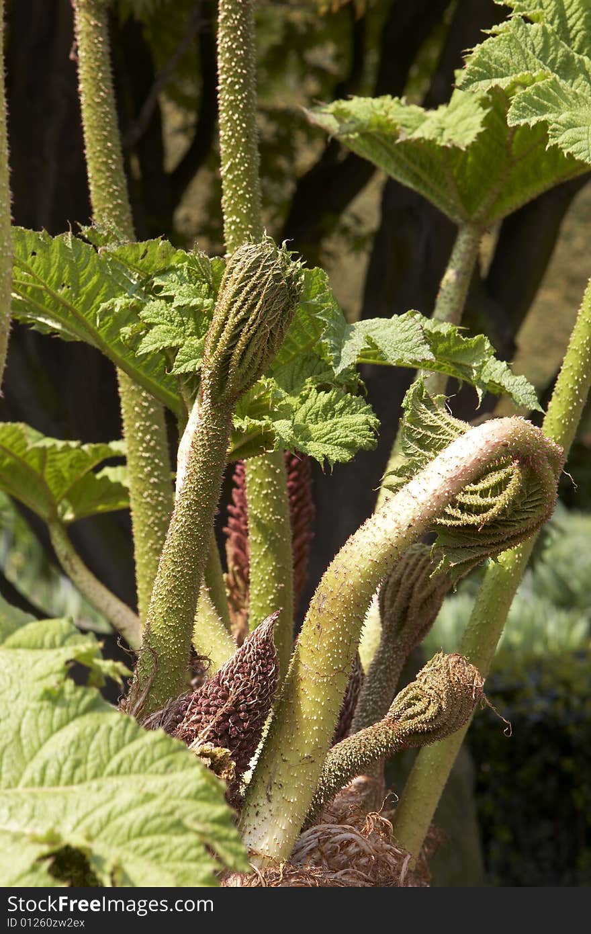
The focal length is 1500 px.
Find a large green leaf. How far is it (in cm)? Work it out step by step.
Location: (452, 150)
Edges: (311, 115), (580, 173)
Apparent size = √((580 - 311)² + (173 - 115)²) = 275 px
Actual size ≈ 30.3 cm
Distance from the camera = focal length × actual size / apparent size = 1500 × 30.3 / 275 = 165.3 cm
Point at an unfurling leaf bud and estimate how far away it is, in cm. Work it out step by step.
Location: (401, 627)
Edges: (356, 732), (428, 546)
Apparent size = √((428 - 356)² + (732 - 546)²) = 199 px
Actual size ≈ 19.8 cm
Distance from the camera = focal length × actual size / apparent size = 1500 × 19.8 / 199 = 149.2 cm
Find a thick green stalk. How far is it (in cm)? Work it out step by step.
Location: (206, 453)
Edges: (143, 715), (266, 240)
Apparent size = √((266 - 143)² + (715 - 240)²) = 491 px
Actual size ≈ 40.7 cm
Distance from the camera = focal length × actual size / apparent size = 1500 × 40.7 / 491 = 124.3 cm
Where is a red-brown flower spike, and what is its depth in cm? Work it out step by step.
Location: (236, 701)
Edges: (213, 745), (277, 613)
Apparent size = √((277 - 213)² + (745 - 613)²) = 147 px
Actual size ≈ 11.8 cm
Distance from the camera = focal length × actual size / apparent size = 1500 × 11.8 / 147 = 120.4 cm
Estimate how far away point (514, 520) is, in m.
1.243
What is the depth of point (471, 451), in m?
1.204
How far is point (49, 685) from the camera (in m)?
1.052
